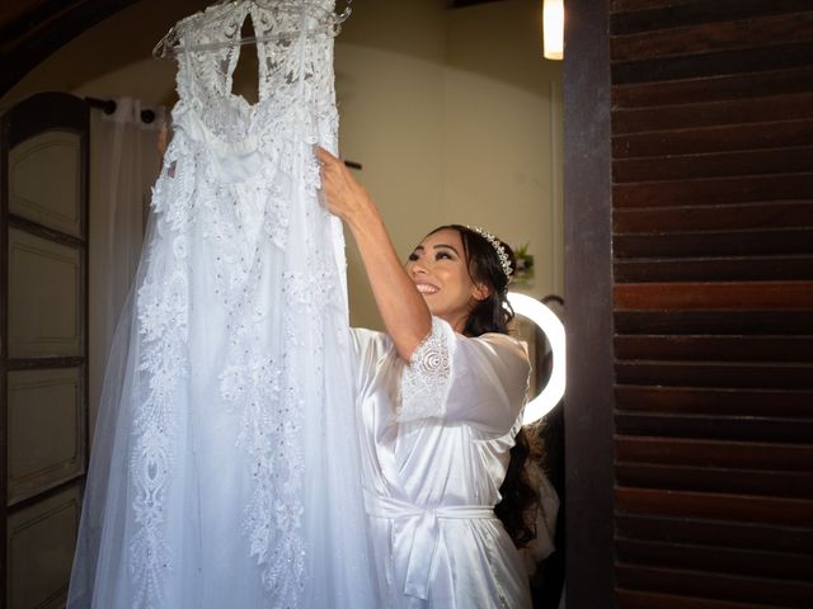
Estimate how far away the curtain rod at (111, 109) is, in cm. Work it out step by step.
Endpoints: (84, 101), (156, 118)
Real size ≈ 30.6 cm
Size in pixels = sqrt((156 - 84)^2 + (118 - 101)^2) = 74 px
Focal length ≈ 700 px
Depth = focal length * real size / size in pixels = 700 * 30.6 / 74 = 289.5 cm
